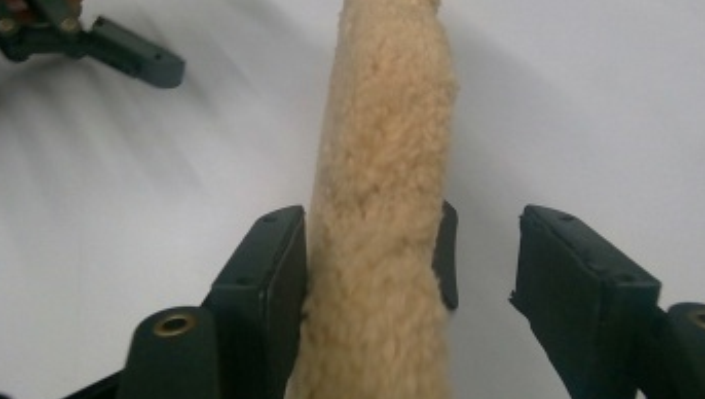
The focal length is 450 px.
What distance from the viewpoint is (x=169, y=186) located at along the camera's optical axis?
256mm

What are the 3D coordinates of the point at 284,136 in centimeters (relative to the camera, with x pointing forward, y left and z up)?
(26.5, 3.9, 3.6)

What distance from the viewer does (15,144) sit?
283 mm

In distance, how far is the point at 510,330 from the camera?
0.646 ft

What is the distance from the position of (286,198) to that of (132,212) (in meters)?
0.09

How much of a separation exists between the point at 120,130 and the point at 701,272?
32.7 centimetres

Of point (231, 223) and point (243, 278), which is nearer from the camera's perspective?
point (243, 278)

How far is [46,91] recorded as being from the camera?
305mm

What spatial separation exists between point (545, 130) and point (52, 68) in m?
0.33

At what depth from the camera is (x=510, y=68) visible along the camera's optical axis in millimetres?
273

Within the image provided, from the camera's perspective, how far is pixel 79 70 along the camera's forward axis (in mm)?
313

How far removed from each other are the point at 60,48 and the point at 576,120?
26.6 centimetres

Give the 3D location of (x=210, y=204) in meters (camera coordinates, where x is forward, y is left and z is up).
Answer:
(0.246, 0.077, -0.003)

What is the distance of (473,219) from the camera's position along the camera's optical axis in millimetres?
226

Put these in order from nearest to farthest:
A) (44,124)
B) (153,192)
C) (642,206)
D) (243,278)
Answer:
1. (243,278)
2. (642,206)
3. (153,192)
4. (44,124)

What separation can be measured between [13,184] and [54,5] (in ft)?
0.39

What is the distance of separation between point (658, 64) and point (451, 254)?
0.603 feet

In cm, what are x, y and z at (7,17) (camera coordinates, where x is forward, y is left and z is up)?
(21.1, 15.6, 8.2)

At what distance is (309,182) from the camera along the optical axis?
0.25 metres

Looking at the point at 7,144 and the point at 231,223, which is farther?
the point at 7,144

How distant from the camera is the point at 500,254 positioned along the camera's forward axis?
0.704 feet

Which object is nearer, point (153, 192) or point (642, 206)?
point (642, 206)

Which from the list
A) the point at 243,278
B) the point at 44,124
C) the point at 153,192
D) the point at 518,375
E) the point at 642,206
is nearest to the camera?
the point at 243,278
